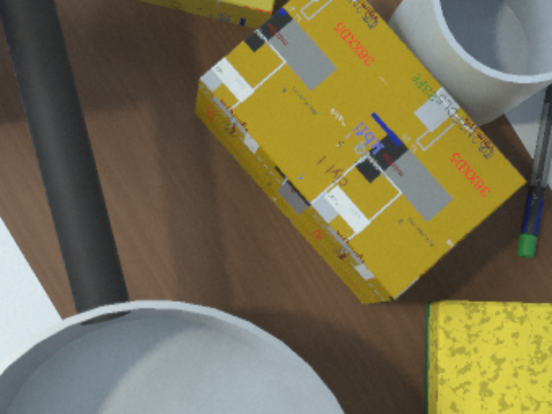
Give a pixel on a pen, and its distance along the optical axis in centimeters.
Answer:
[541, 168], 47.8 centimeters

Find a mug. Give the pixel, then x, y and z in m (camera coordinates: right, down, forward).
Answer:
(508, 2), at (0.115, -0.101, 0.488)

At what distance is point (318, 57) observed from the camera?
0.413 metres

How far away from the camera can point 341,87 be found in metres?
0.412

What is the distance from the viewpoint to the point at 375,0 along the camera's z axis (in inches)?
19.18

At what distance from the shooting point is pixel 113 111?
0.463 metres

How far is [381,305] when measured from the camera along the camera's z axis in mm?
467

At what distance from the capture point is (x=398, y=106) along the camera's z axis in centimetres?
41.4

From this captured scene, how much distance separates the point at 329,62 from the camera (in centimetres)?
41.3
